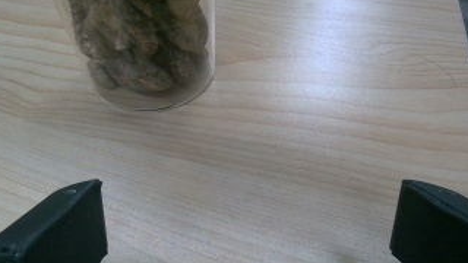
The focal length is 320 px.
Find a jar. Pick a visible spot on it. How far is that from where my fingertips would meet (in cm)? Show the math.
Where the fingertips would meet: pixel (246, 189), depth ≈ 11.2 cm
Jar: pixel (141, 35), depth ≈ 11.9 cm
Ahead = object depth - fingertip depth = 11.9 - 11.2 = 0.7 cm
Right of the fingertips ≈ -3.9 cm
Down from the fingertips ≈ -5.7 cm
Straight-line distance = √(ahead² + right² + down²) = √(0.7² + (-3.9)² + (-5.7)²) = 6.9 cm
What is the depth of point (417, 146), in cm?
13.8
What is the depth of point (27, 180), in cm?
12.7
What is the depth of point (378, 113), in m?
0.149
